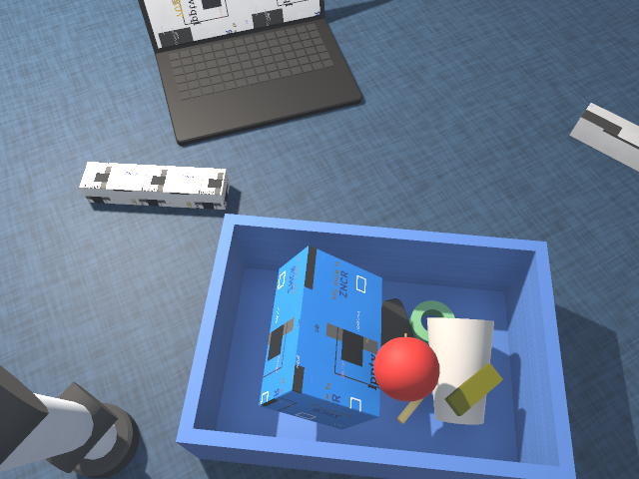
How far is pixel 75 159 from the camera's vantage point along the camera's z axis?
2.730 ft

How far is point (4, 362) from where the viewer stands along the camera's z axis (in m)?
0.676

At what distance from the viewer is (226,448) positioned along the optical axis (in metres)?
0.525

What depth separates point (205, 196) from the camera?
29.91 inches

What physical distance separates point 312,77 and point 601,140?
46.8 cm

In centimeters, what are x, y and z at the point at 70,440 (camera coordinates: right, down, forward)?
(-19.4, 15.7, 42.1)

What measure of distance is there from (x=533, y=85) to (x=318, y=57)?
37.0 cm

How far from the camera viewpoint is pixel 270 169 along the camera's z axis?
2.710 feet

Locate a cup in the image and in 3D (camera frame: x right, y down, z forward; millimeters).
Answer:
[459,361], at (156, 136, 599)

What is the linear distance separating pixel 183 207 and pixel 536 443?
0.548 metres

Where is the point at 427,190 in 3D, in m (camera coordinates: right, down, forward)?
(0.162, -0.074, 0.810)

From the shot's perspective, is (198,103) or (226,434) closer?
(226,434)

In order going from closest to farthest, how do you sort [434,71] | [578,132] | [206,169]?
[206,169] → [578,132] → [434,71]

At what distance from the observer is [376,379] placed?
0.555 m

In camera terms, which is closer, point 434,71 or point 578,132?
point 578,132

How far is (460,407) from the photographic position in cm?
57.4

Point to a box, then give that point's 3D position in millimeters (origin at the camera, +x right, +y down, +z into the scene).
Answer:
(323, 341), at (5, 105, 556)

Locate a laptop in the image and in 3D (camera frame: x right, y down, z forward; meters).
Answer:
(245, 64), at (-0.126, -0.298, 0.917)

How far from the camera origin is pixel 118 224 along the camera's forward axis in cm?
77.6

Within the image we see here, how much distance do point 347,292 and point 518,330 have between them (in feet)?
0.732
